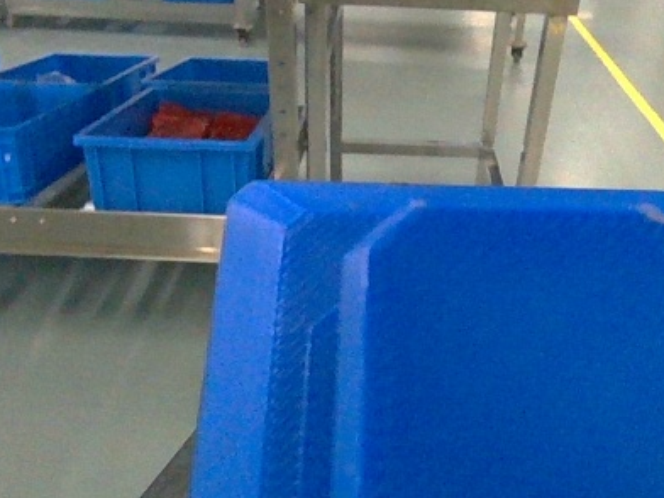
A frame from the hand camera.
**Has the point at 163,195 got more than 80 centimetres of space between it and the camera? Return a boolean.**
True

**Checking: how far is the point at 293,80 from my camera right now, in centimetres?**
133.5 centimetres.

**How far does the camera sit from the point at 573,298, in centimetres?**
6.3 centimetres.

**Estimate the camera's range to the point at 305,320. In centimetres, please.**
6.7 centimetres.

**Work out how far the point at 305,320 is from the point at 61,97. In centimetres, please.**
187.0 centimetres.

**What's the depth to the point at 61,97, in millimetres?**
1766 millimetres.

